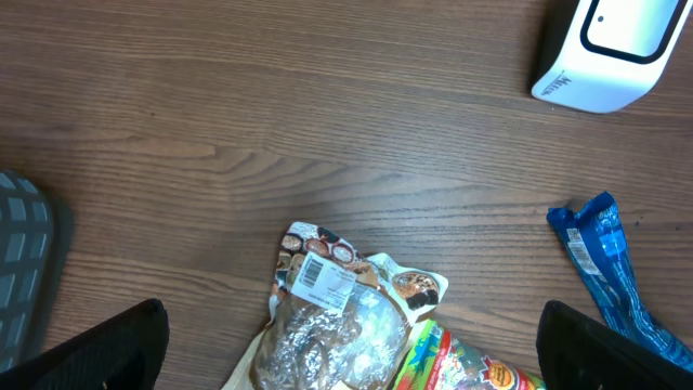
Input: In a mirror-image copy of the picture, is the blue packet near (590, 234) farther left than the snack pouch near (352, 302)?
Output: yes
Input: Wiping the photo from its right edge toward its left edge, which gets reached sooner, the snack pouch or the blue packet near (590, 234)?
Output: the blue packet
Input: If fog creeps into the image from the top edge, which of the blue packet near (590, 234) or the snack pouch is swallowed first?
Output: the blue packet
